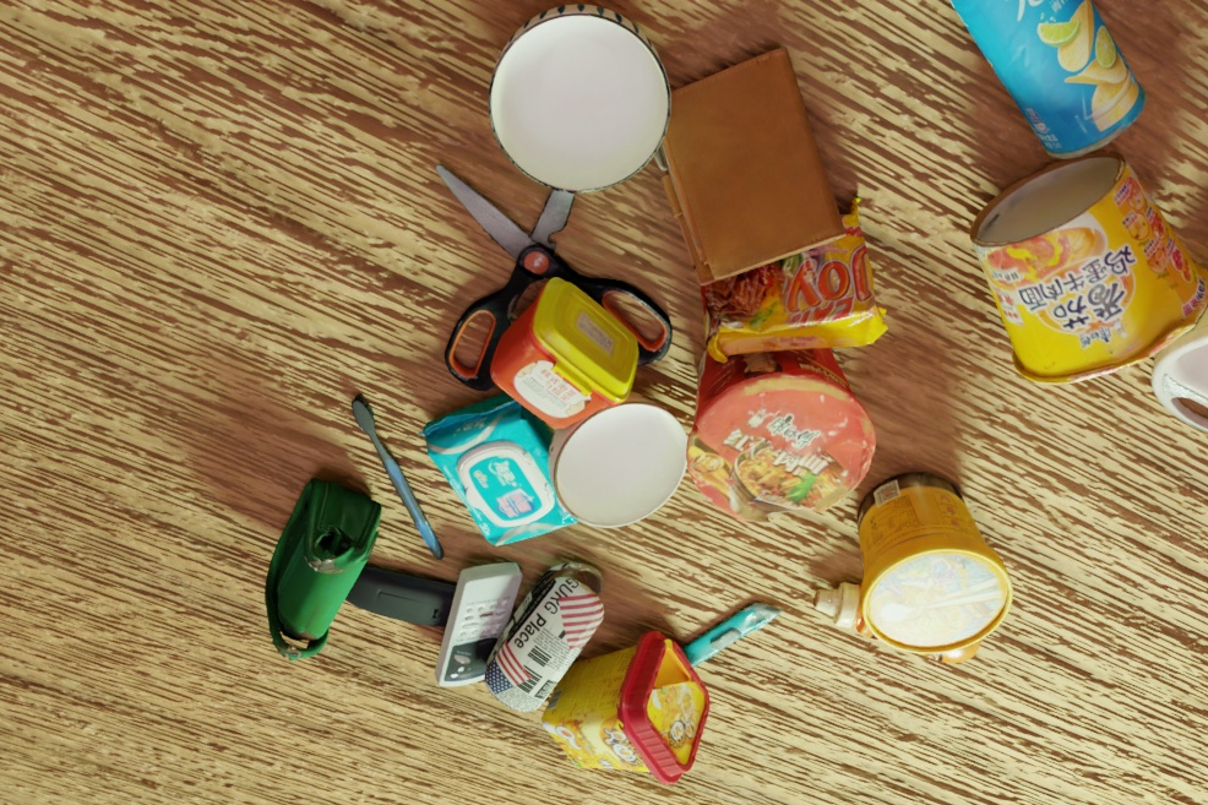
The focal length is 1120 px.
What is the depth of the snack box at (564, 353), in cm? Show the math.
Endpoints: (515, 319), (623, 401)
Physical span ≈ 10.0 cm
Span in pixels = √((623 - 515)² + (401 - 319)²) = 136 px
Distance = focal length × physical span / span in pixels = 1120 × 10.0 / 136 = 82.4 cm
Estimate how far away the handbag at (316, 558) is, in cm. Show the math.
Endpoints: (354, 489), (278, 650)
Physical span ≈ 15.2 cm
Span in pixels = √((354 - 278)² + (650 - 489)²) = 178 px
Distance = focal length × physical span / span in pixels = 1120 × 15.2 / 178 = 95.6 cm
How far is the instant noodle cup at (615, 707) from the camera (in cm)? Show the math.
Endpoints: (543, 713), (708, 713)
Physical span ≈ 15.6 cm
Span in pixels = 708 - 543 = 165 px
Distance = focal length × physical span / span in pixels = 1120 × 15.6 / 165 = 105.9 cm
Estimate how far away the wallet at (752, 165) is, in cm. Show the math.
Endpoints: (712, 74), (773, 261)
Physical span ≈ 13.3 cm
Span in pixels = √((773 - 712)² + (261 - 74)²) = 197 px
Distance = focal length × physical span / span in pixels = 1120 × 13.3 / 197 = 75.6 cm
